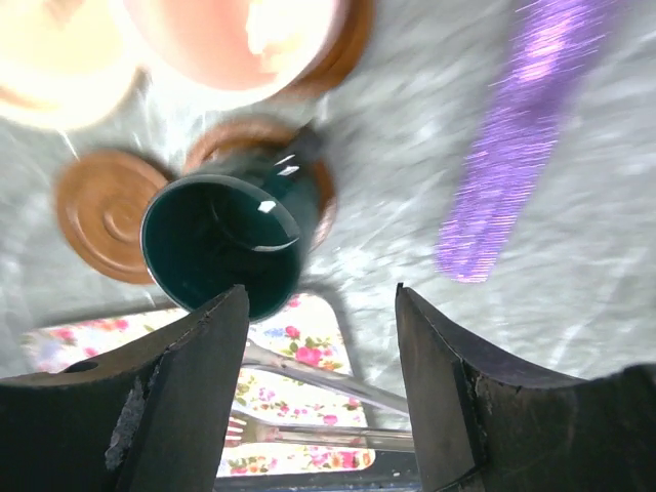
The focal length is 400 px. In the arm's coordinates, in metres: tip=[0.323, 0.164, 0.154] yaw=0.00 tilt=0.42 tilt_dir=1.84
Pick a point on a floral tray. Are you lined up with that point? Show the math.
Floral tray: pixel (303, 332)
Spot straight below the gripper: (355, 175)
Offset right in the picture ≈ -0.041 m
Offset up in the picture ≈ -0.136 m
Picture right, in the arm's axes = (cos(yaw), sin(yaw)) = (cos(0.00), sin(0.00)) = (1.000, 0.000)
Picture up, in the arm's axes = (-sin(yaw), cos(yaw)) = (0.000, 1.000)
Move = offset right * picture right + offset up * picture up = -0.041 * (1.000, 0.000) + (-0.136) * (0.000, 1.000) = (-0.041, -0.136) m
Goal = tip + move = (0.323, 0.164) + (-0.041, -0.136) = (0.282, 0.028) m
Length of the move = sqrt((-0.041)^2 + (-0.136)^2) = 0.142 m
Lined up (within 0.02 m)? 0.142 >= 0.02, so no
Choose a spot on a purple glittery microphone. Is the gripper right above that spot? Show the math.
Purple glittery microphone: pixel (561, 33)
Spot straight below the gripper: (355, 175)
Offset right in the picture ≈ 0.105 m
Offset up in the picture ≈ 0.087 m
Picture right, in the arm's axes = (cos(yaw), sin(yaw)) = (cos(0.00), sin(0.00)) = (1.000, 0.000)
Picture up, in the arm's axes = (-sin(yaw), cos(yaw)) = (0.000, 1.000)
Move = offset right * picture right + offset up * picture up = 0.105 * (1.000, 0.000) + 0.087 * (0.000, 1.000) = (0.105, 0.087) m
Goal = tip + move = (0.323, 0.164) + (0.105, 0.087) = (0.428, 0.251) m
Length of the move = sqrt(0.105^2 + 0.087^2) = 0.136 m
Lined up (within 0.02 m)? 0.136 >= 0.02, so no
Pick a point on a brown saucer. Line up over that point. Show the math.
Brown saucer: pixel (106, 192)
Spot straight below the gripper: (355, 175)
Offset right in the picture ≈ -0.183 m
Offset up in the picture ≈ -0.014 m
Picture right, in the arm's axes = (cos(yaw), sin(yaw)) = (cos(0.00), sin(0.00)) = (1.000, 0.000)
Picture up, in the arm's axes = (-sin(yaw), cos(yaw)) = (0.000, 1.000)
Move = offset right * picture right + offset up * picture up = -0.183 * (1.000, 0.000) + (-0.014) * (0.000, 1.000) = (-0.183, -0.014) m
Goal = tip + move = (0.323, 0.164) + (-0.183, -0.014) = (0.140, 0.150) m
Length of the move = sqrt((-0.183)^2 + (-0.014)^2) = 0.184 m
Already lined up (within 0.02 m)? 0.184 >= 0.02, so no
